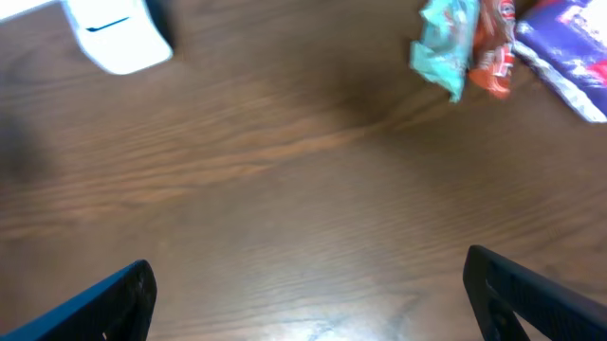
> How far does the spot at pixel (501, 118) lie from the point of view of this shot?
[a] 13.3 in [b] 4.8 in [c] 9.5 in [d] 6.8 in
a
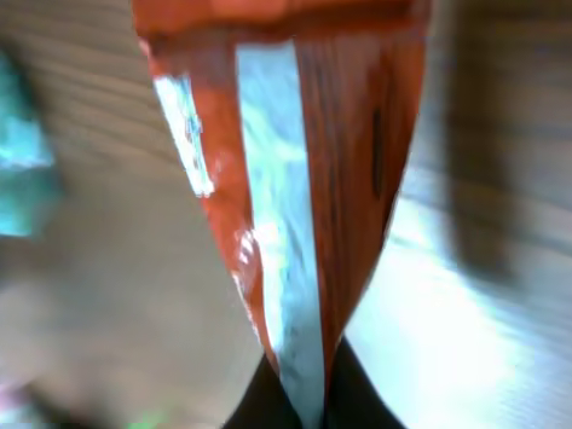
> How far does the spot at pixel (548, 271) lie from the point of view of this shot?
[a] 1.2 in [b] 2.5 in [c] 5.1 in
c
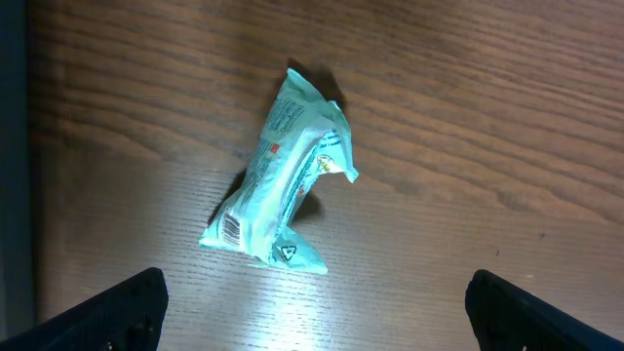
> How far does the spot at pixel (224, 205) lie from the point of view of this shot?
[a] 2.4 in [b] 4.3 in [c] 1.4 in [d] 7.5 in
d
